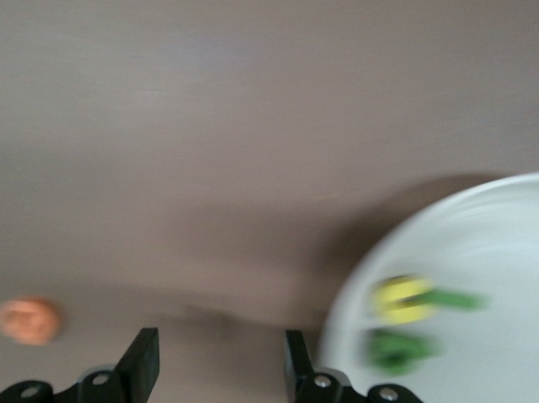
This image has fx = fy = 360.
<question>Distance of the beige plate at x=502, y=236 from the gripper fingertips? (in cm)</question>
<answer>15.5</answer>
